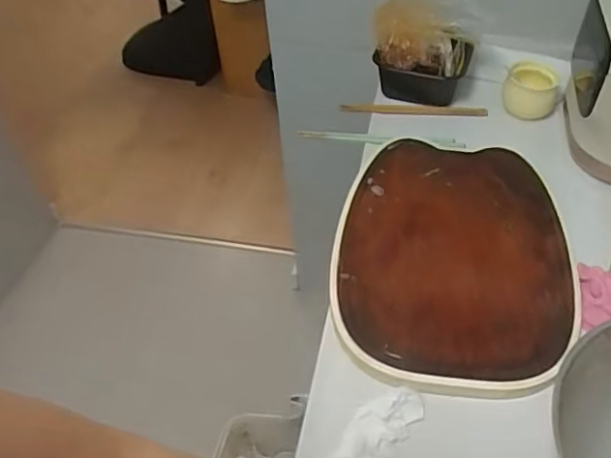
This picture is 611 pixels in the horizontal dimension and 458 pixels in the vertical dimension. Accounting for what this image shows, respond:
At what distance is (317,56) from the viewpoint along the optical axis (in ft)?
3.487

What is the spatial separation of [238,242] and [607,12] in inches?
54.10

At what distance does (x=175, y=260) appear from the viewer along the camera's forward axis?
5.970 feet

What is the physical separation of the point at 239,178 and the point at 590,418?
1.552 meters

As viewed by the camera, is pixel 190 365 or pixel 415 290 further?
pixel 190 365

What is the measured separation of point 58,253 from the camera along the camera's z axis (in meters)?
1.892

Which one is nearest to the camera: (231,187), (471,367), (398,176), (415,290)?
(471,367)

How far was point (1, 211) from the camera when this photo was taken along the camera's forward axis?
1.900 m

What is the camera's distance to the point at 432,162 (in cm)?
79.7

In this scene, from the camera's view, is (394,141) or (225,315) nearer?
(394,141)

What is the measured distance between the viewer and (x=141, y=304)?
1.863m

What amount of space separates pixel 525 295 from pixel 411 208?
18.7 cm

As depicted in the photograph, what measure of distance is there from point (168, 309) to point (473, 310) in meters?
1.372

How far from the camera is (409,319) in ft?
2.069

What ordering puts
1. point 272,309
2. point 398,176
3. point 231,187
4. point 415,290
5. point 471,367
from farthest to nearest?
point 231,187, point 272,309, point 398,176, point 415,290, point 471,367

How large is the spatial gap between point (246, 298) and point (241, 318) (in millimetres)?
69

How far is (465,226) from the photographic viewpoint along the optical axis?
0.704 m

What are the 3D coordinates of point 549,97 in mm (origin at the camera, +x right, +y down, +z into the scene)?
(385, -207, 840)

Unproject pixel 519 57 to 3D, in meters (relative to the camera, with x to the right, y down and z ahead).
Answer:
(0.358, -0.287, 0.892)

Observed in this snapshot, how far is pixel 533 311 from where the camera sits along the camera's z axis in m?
0.612

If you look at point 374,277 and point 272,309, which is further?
point 272,309

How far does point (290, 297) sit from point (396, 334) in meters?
1.093

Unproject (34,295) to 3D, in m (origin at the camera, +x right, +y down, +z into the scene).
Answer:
(-0.813, 0.197, 1.908)
